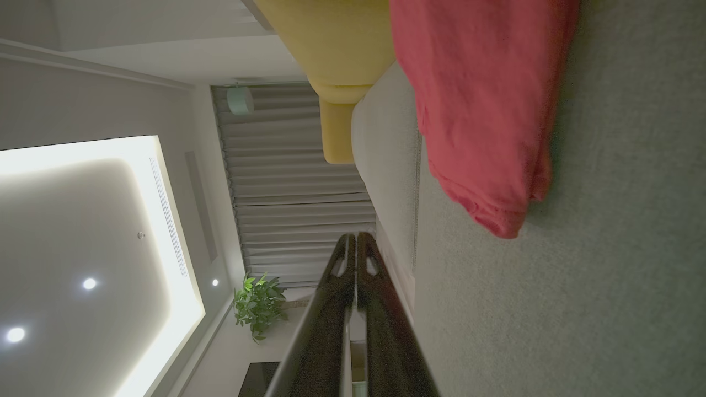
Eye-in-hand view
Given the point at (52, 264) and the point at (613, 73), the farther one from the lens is the point at (52, 264).
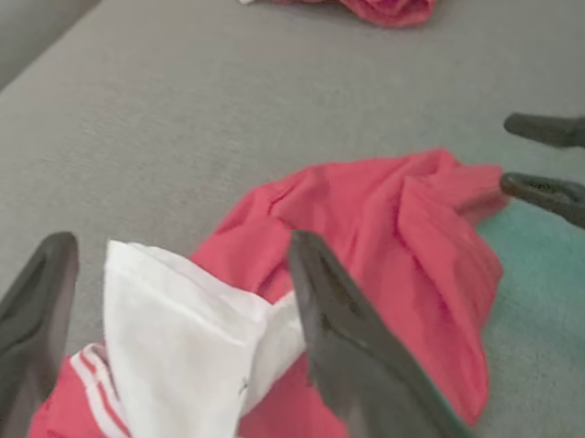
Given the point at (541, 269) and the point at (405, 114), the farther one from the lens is the point at (405, 114).
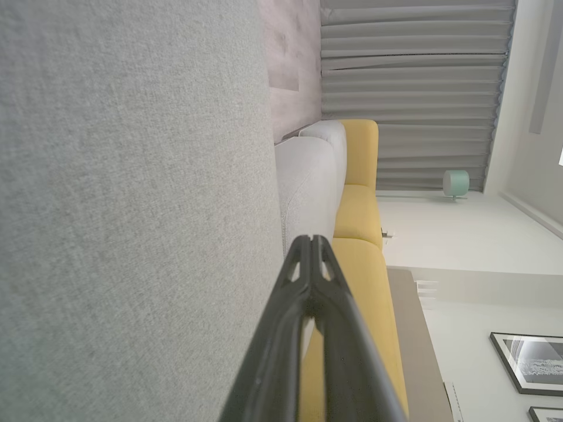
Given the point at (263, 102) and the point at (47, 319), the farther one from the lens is the point at (263, 102).
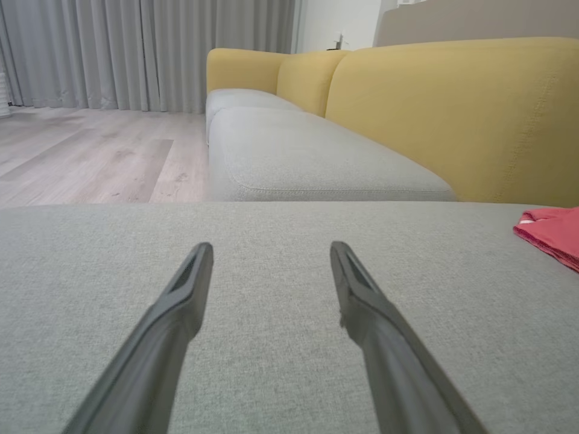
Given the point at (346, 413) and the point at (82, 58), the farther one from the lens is the point at (82, 58).
